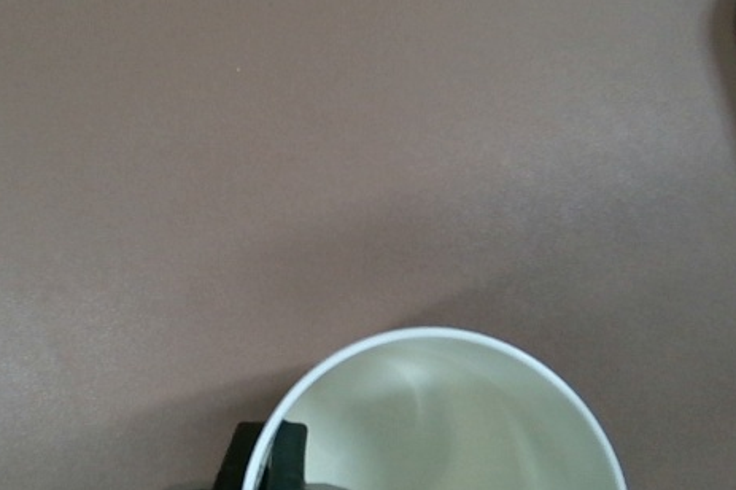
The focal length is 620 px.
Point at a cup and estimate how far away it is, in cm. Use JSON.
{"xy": [444, 420], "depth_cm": 19.9}
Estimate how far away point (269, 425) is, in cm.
14.0
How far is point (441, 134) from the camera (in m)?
0.237
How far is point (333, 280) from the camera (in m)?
0.228
